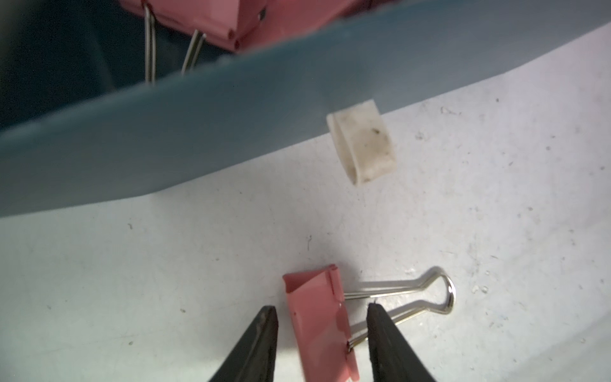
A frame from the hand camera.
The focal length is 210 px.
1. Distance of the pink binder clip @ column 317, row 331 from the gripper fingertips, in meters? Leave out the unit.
0.007
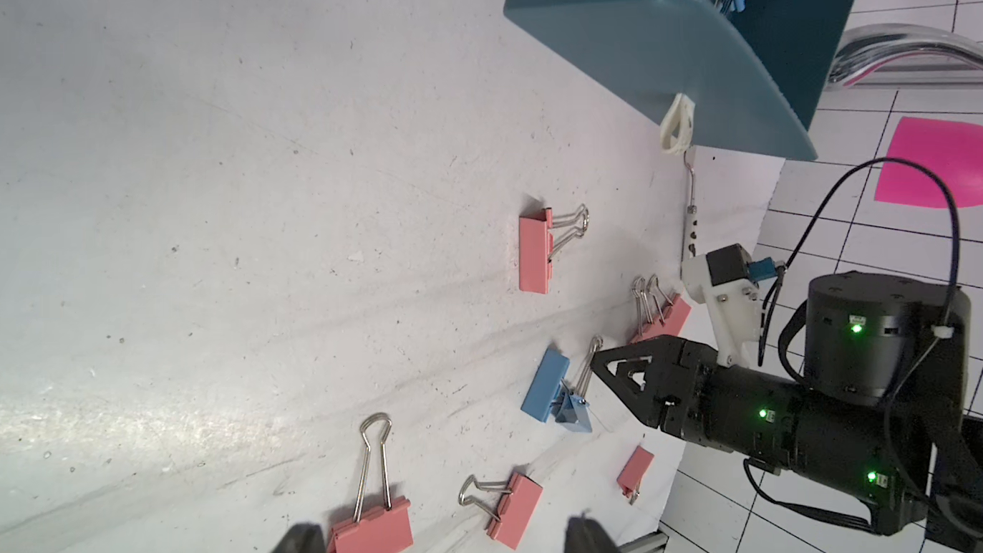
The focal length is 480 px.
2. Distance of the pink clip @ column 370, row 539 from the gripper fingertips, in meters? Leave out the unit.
0.211
